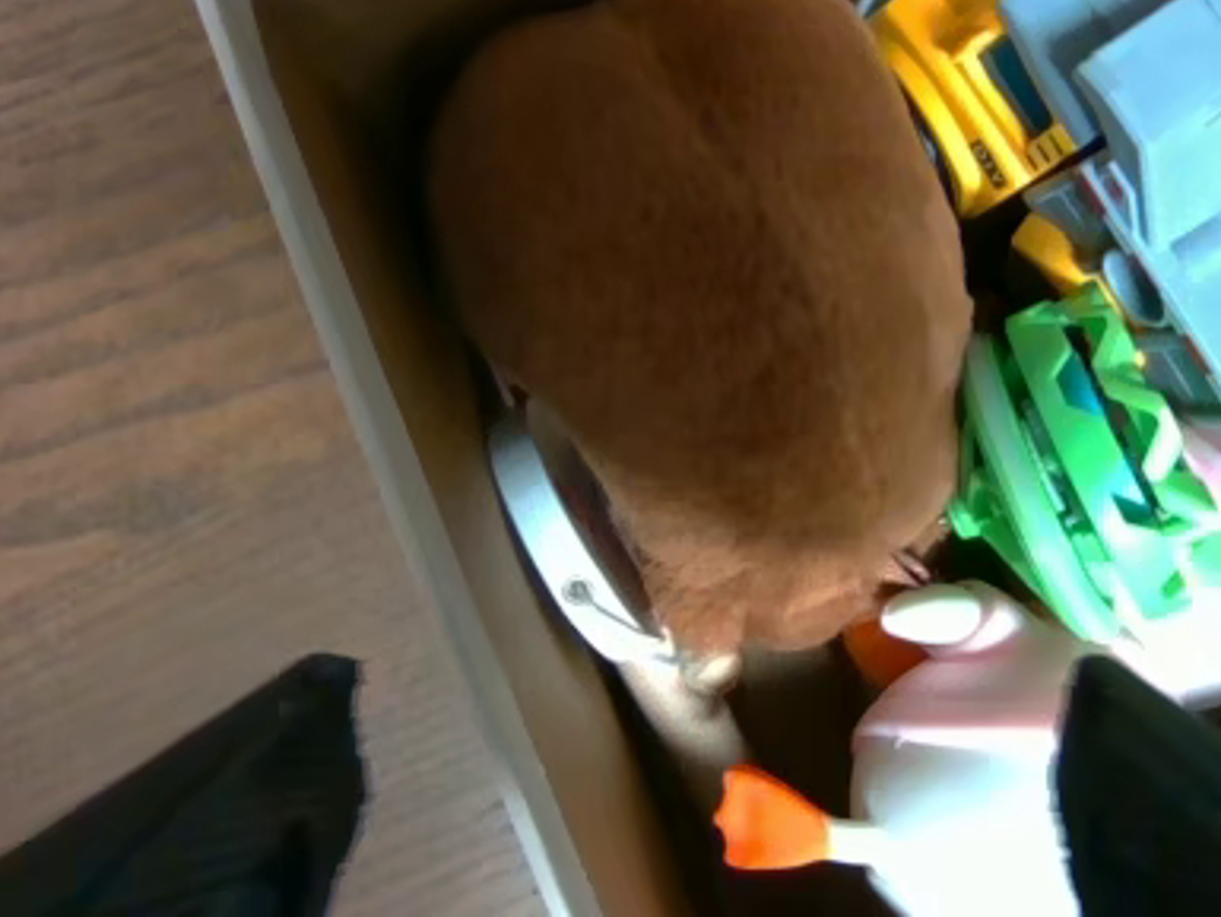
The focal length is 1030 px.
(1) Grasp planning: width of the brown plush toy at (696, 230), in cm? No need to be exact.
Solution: 6 cm
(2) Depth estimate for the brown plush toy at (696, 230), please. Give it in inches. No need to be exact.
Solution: 5 in
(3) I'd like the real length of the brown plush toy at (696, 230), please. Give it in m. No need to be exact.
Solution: 0.10 m
